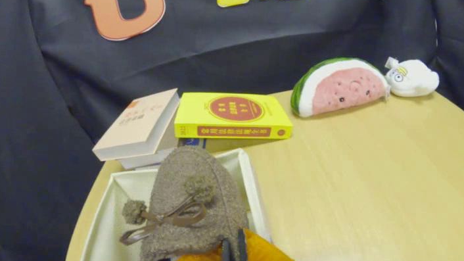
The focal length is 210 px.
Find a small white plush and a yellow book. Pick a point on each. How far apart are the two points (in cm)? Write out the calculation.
Small white plush: at (411, 78), depth: about 48.0 cm
Yellow book: at (232, 116), depth: about 48.3 cm
Gap across the image: about 57.8 cm
Depth gap = 48.3 - 48.0 = 0.3 cm
Distance = sqrt(gap across the image^2 + depth gap^2) = sqrt(57.8^2 + 0.3^2) = 57.8 cm
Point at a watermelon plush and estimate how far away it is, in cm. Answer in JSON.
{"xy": [339, 87], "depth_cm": 49.8}
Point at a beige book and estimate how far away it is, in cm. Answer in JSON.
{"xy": [139, 124], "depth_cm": 48.2}
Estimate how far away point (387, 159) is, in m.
0.37
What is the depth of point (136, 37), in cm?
62.9
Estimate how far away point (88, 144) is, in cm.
78.7
